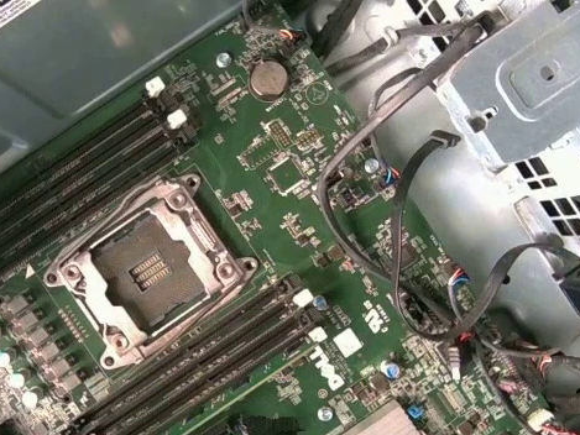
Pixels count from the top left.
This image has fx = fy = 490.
the CPU socket seen at x=147, y=270 depth value	10 in.
the spot at pixel x=508, y=83 camera depth	8 in.
camera depth of the spot at pixel x=395, y=14	12 in.
